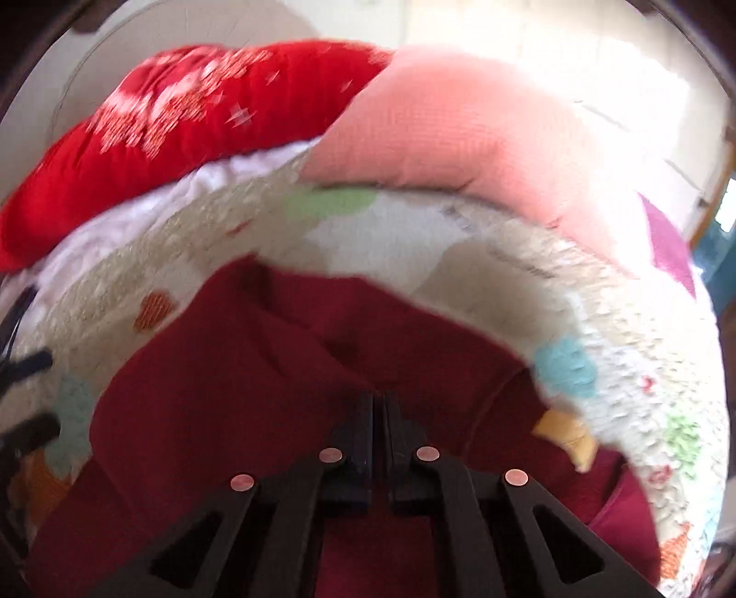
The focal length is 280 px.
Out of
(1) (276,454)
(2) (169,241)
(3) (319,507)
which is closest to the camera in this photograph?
(3) (319,507)

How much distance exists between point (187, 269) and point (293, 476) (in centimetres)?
20.3

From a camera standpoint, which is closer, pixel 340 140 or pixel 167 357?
pixel 167 357

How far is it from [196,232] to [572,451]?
342 mm

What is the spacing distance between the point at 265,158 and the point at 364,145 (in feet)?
0.761

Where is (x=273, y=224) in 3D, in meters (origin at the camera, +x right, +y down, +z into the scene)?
(-0.085, -0.090, 0.230)

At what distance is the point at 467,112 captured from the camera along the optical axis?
0.183 m

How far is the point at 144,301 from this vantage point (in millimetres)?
176

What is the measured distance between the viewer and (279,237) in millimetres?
218

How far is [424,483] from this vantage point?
0.069m

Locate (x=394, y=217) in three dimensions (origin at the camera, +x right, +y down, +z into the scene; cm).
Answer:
(2.1, -9.2, 22.9)

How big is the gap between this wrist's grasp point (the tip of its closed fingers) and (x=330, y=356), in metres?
0.030

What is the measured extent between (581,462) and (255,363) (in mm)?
181

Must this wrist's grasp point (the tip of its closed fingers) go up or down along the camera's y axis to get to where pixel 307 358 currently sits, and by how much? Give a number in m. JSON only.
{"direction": "up", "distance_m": 0.021}

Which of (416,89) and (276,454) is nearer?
(276,454)

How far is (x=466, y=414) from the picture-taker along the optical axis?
5.11 inches

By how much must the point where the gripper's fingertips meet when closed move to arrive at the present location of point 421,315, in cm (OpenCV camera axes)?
(2.9, -4.3, 3.4)

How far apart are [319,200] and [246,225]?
72mm

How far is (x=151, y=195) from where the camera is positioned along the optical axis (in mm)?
297

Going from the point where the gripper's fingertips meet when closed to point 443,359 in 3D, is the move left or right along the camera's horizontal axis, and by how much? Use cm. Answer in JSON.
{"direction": "right", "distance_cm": 3.7}

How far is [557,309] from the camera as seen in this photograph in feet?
0.591

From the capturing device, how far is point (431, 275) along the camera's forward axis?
19.2 cm

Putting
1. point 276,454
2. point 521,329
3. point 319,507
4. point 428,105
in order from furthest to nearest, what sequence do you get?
point 428,105, point 521,329, point 276,454, point 319,507

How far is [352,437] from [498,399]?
3.41 inches

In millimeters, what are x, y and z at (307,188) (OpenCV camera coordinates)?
(-65, -143, 265)

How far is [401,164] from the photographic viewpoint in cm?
22.5

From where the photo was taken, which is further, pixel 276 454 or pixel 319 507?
pixel 276 454
